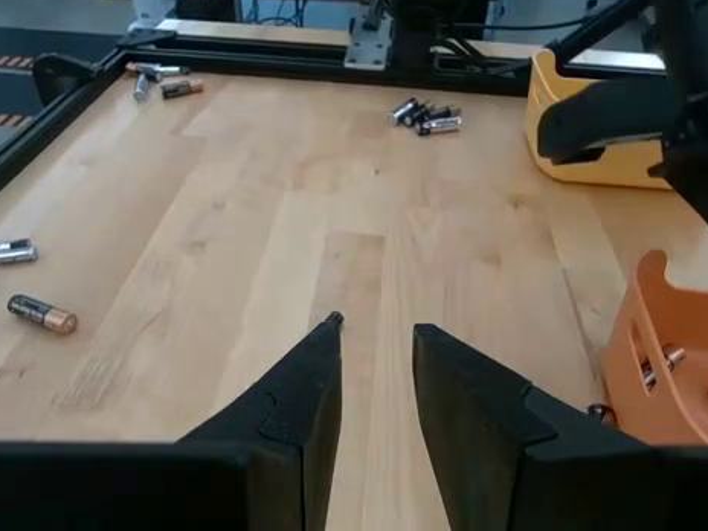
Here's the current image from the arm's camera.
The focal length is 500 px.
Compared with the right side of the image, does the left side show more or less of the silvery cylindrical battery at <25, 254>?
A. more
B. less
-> A.
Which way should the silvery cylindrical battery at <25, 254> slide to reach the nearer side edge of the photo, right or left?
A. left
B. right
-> A.
